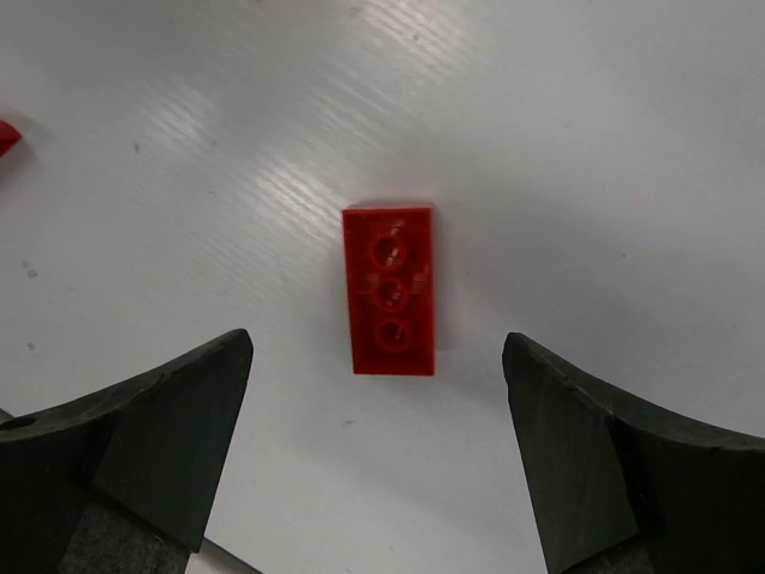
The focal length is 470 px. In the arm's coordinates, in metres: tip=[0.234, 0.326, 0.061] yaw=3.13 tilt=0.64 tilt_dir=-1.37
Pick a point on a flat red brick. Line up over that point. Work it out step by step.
Flat red brick: at (390, 291)
Where the gripper would land: (389, 316)
Error right in the image: about 0.000 m
Error up in the image: about 0.009 m
Image right, in the arm's axes = (cos(yaw), sin(yaw)) = (cos(3.13), sin(3.13)) = (-1.000, 0.012)
Image up, in the arm's axes = (-sin(yaw), cos(yaw)) = (-0.012, -1.000)
Move = error right * image right + error up * image up = 0.000 * (-1.000, 0.012) + 0.009 * (-0.012, -1.000) = (0.000, -0.009) m
Goal = tip + move = (0.234, 0.326) + (0.000, -0.009) = (0.234, 0.317) m
Distance to move = sqrt(0.000^2 + (-0.009)^2) = 0.009 m
Lined up to begin with (within 0.02 m)? 0.009 < 0.02, so yes
